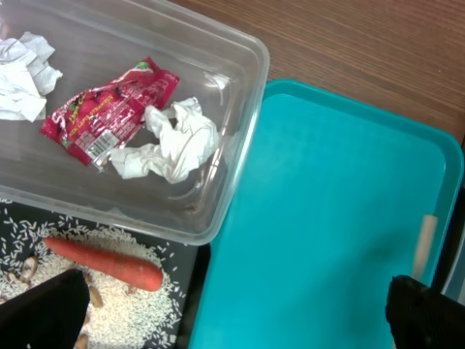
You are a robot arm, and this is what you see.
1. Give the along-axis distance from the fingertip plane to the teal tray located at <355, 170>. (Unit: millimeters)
292 mm
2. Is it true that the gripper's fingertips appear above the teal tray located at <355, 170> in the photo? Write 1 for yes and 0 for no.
0
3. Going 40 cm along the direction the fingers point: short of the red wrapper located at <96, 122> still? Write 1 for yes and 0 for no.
0
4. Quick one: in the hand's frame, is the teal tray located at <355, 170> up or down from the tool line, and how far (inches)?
down by 3.9 in
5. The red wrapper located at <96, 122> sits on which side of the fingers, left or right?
left
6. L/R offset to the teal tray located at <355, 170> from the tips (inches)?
right by 5.9 in
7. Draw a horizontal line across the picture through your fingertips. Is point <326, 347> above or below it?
below
